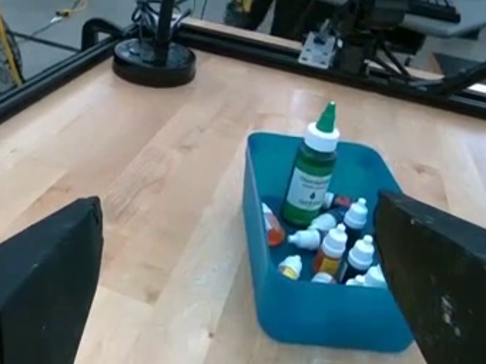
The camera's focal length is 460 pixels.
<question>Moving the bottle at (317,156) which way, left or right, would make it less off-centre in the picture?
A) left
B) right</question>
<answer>A</answer>
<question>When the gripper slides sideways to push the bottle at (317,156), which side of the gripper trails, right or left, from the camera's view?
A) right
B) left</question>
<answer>B</answer>
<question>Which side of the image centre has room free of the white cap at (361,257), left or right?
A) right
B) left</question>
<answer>B</answer>
